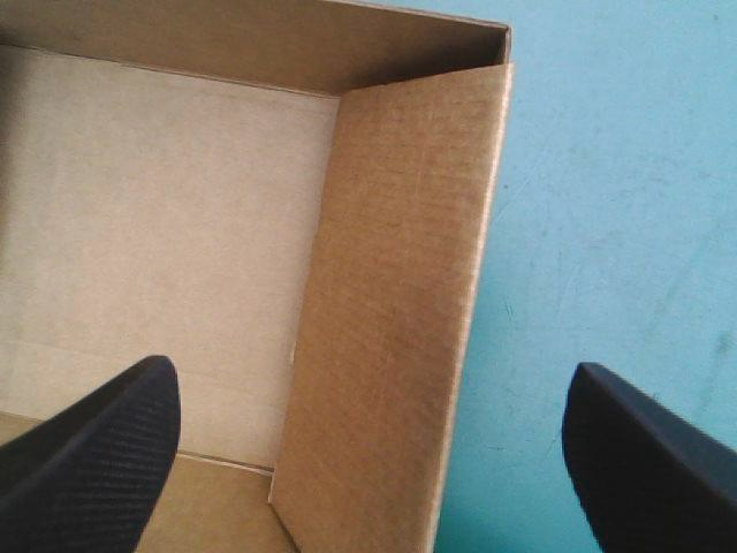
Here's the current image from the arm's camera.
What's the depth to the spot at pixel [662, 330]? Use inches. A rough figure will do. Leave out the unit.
10
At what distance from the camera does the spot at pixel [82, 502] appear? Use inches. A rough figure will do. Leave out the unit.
3
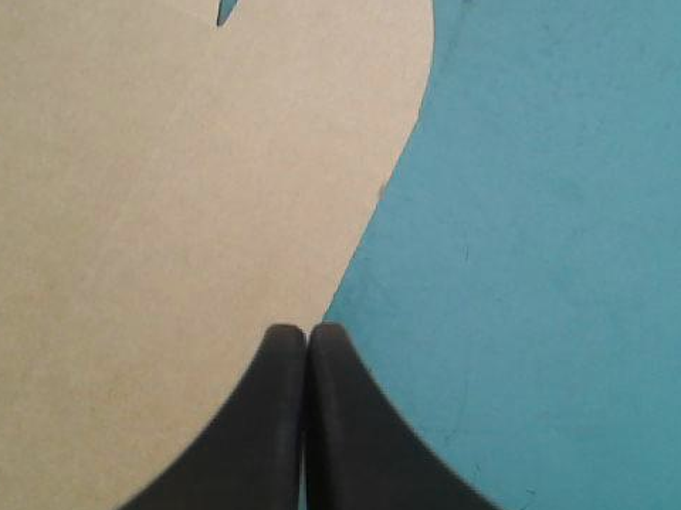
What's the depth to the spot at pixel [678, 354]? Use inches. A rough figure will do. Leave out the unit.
13
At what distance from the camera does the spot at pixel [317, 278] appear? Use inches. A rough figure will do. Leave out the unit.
12
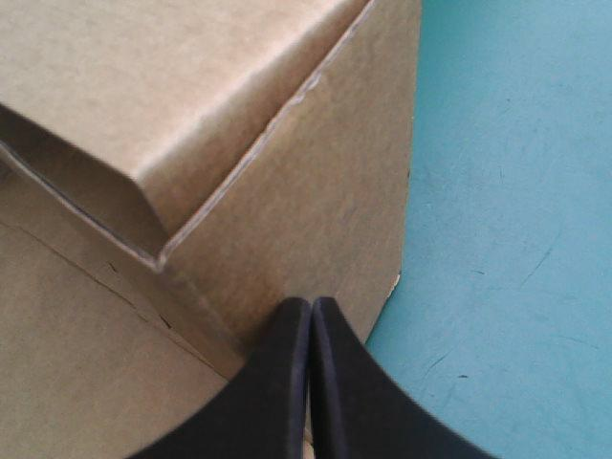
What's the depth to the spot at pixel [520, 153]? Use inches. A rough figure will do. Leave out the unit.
11
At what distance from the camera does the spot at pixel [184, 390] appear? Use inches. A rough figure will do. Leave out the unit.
10
